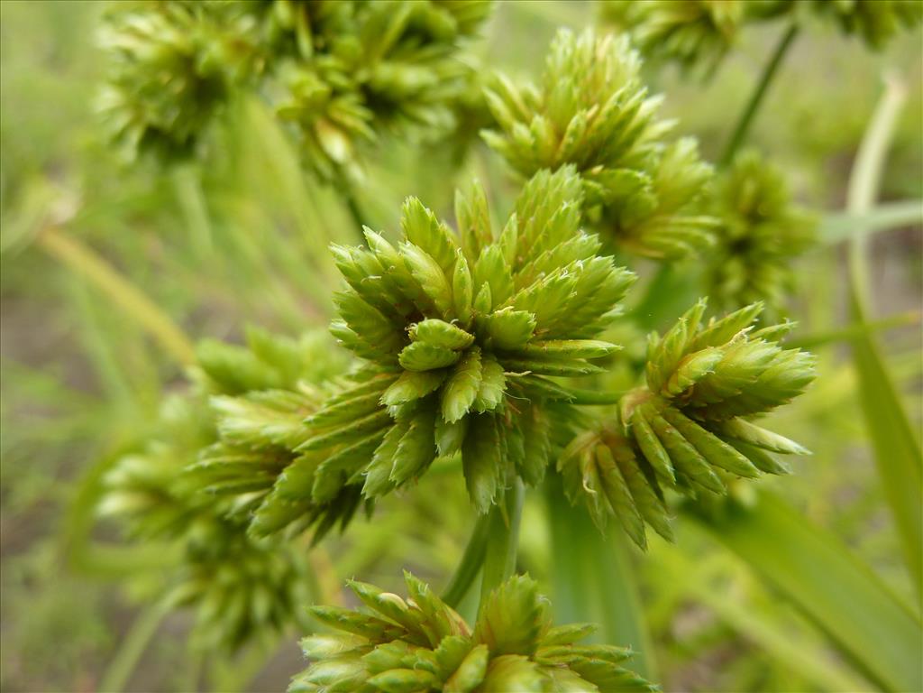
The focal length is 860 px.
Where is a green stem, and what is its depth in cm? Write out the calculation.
Pixel: (759, 94)
Endpoints: (722, 164), (794, 24)
Apparent size = √((794 - 722)² + (164 - 24)²) = 157 px
Physical size ≈ 1.6 cm
Distance from the camera = focal length · physical size / apparent size = 860 · 1.6 / 157 = 8.8 cm
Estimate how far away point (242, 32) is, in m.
0.081
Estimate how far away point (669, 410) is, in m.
0.060
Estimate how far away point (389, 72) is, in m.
0.081
